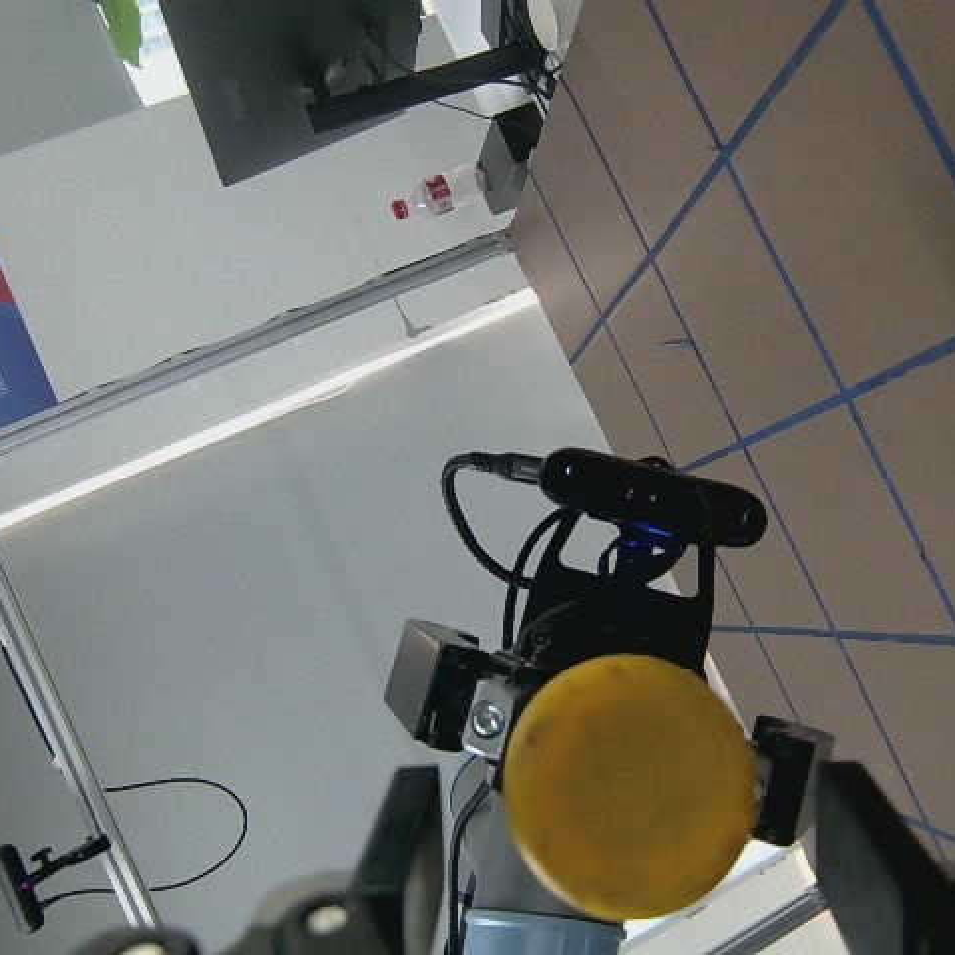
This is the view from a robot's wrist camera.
I want to know the distance between the gripper fingertips and the yellow button. Measure in mm. Just the number. 14
